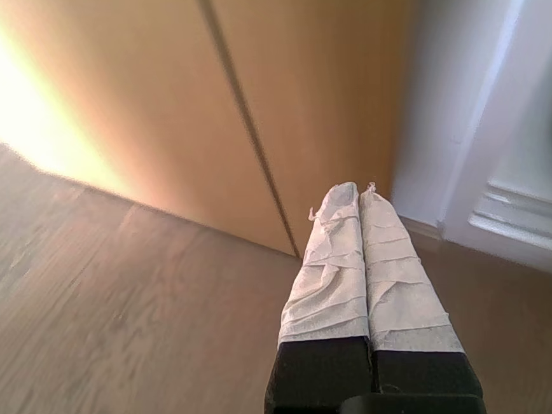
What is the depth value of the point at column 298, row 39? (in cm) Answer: 31.3
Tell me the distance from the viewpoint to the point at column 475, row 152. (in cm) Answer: 52.1
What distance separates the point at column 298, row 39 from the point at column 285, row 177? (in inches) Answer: 8.6
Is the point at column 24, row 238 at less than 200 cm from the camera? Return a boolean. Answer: True
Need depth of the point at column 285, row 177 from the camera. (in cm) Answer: 51.3
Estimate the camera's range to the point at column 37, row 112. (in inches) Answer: 26.0
